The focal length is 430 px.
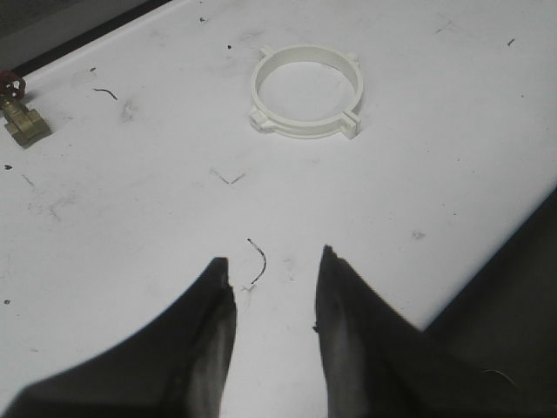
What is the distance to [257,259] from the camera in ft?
1.212

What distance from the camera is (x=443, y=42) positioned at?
509mm

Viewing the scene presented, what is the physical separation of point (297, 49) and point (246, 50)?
0.064 metres

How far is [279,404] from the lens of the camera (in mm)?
309

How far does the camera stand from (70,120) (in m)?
0.459

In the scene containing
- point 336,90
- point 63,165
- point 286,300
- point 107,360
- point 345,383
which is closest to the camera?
point 107,360

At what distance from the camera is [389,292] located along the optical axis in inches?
13.79

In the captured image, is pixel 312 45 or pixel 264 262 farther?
pixel 312 45

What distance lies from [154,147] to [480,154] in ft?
1.068

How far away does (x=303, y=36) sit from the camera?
0.522 m

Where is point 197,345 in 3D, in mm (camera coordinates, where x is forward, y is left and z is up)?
(76, 14, -28)

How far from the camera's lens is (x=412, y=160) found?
1.377 ft

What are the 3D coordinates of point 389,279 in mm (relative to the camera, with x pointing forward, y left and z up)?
(356, -92, -74)

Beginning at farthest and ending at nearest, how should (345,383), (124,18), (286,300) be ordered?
(124,18)
(286,300)
(345,383)

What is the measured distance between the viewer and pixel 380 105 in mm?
459

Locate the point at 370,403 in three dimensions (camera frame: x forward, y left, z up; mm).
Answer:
(75, -16, -37)

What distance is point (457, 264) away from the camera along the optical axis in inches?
14.22

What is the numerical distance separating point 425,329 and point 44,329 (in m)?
0.300

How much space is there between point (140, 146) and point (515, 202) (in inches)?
14.35

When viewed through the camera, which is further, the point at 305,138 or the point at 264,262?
the point at 305,138

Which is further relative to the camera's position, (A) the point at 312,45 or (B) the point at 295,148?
(A) the point at 312,45

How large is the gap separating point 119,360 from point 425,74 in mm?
480

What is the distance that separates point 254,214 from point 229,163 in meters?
0.064
